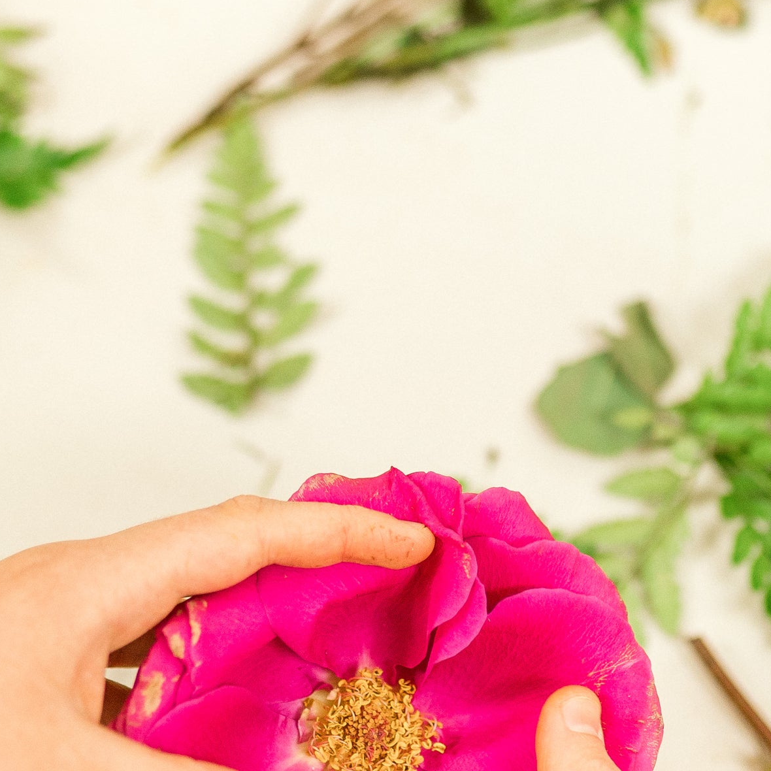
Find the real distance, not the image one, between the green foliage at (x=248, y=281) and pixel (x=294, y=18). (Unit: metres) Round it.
Around 0.09 m
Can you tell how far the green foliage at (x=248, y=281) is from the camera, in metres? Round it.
Around 0.43 m
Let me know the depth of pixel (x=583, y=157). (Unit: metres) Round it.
Around 0.46 m
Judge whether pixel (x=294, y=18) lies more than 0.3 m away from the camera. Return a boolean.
True
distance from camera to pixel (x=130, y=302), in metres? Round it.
Around 0.43 m
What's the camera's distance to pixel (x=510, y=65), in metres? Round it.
Around 0.46 m
